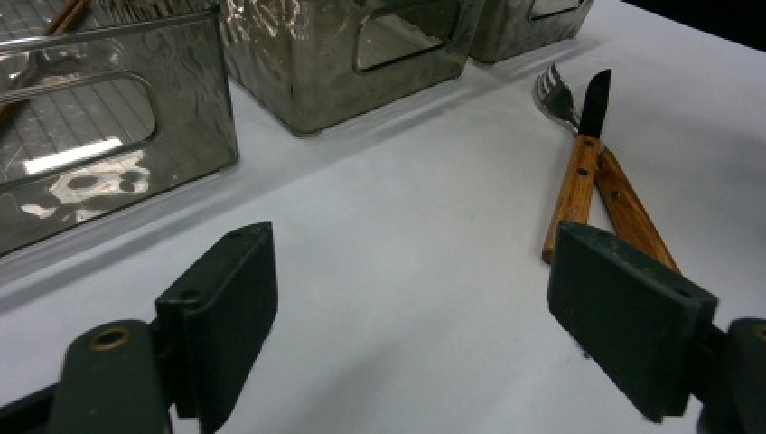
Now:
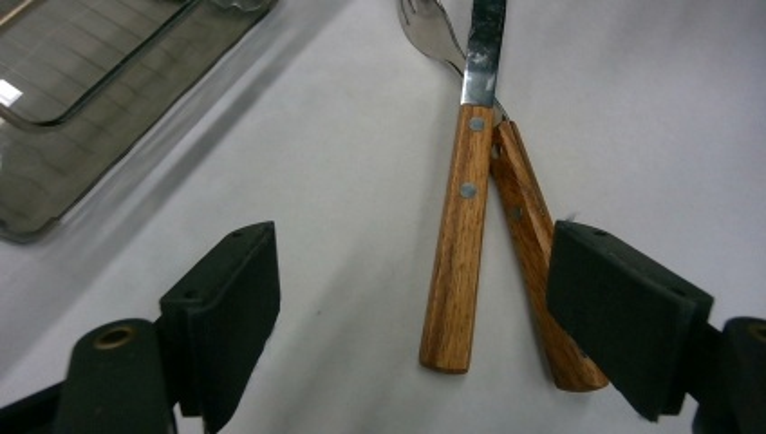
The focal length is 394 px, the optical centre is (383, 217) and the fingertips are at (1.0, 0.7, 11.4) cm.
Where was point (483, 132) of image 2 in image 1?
[593, 148]
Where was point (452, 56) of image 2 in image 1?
[571, 117]
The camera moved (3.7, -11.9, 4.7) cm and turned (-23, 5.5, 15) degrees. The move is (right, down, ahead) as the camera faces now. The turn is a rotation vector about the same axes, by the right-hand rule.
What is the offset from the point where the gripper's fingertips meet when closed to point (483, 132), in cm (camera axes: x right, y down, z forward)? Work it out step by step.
Same point in image 1: (593, 148)
Lens distortion: small
With the camera's turn undone = (593, 148) rotated by (23, -5.5, -15) degrees = (532, -88)
Shift in y = -88 − 132 = -220 px
Pixels from centre = -88 − 217 = -305 px
Depth = (focal length × move down − pixels from centre × move ahead) / shift = (394 × (-11.9) − (-305) × 4.7) / (-220) = (-4688.6 − (-1433.5)) / (-220) = -3255.1 / (-220) = 14.8 cm
Right of the camera = (x − centre x) × depth / focal length = (483 − 383) × 14.8 / 394 = 3.8 cm
Down from the camera = (y − centre y) × depth / focal length = (132 − 217) × 14.8 / 394 = -3.2 cm
Offset = (right, down, depth) − fingertips = (3.8, -3.2, 14.8) − (1.0, 0.7, 11.4) = (2.8, -3.9, 3.4) cm
Would the fingertips close on that exact spot? no
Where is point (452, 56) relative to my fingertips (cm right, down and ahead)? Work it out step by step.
Same point in image 1: (571, 117)
Lens distortion: small
With the camera's turn undone = (571, 117) rotated by (23, -5.5, -15) degrees = (504, -126)
Shift in y = -126 − 56 = -182 px
Pixels from centre = -126 − 217 = -343 px
Depth = (focal length × move down − pixels from centre × move ahead) / shift = (394 × (-11.9) − (-343) × 4.7) / (-182) = (-4688.6 − (-1612.1)) / (-182) = -3076.5 / (-182) = 16.9 cm
Right of the camera = (x − centre x) × depth / focal length = (452 − 383) × 16.9 / 394 = 3.0 cm
Down from the camera = (y − centre y) × depth / focal length = (56 − 217) × 16.9 / 394 = -6.9 cm
Offset = (right, down, depth) − fingertips = (3.0, -6.9, 16.9) − (1.0, 0.7, 11.4) = (2.0, -7.6, 5.5) cm
Would the fingertips close on that exact spot? no
